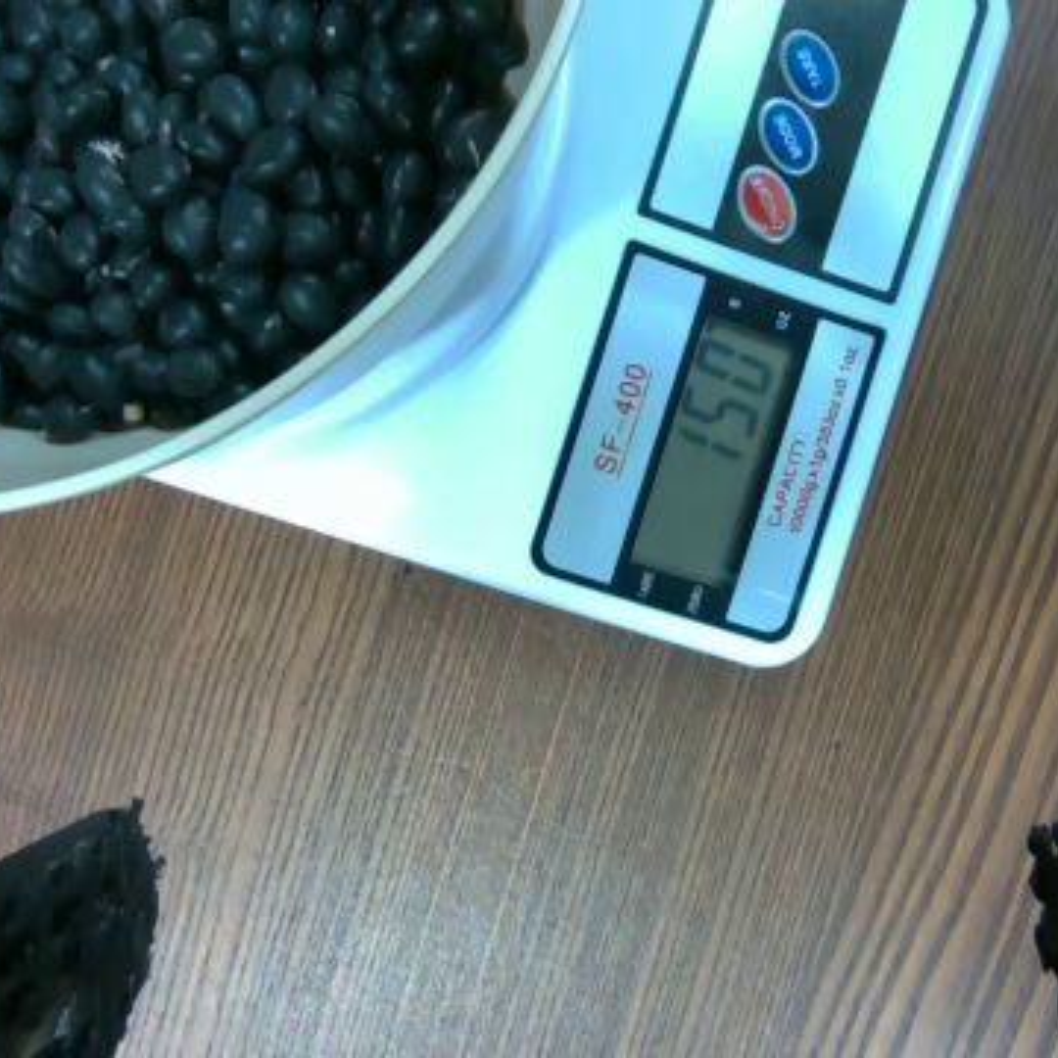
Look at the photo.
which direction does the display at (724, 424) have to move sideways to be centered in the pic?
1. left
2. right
1

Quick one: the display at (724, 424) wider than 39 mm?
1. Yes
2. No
2

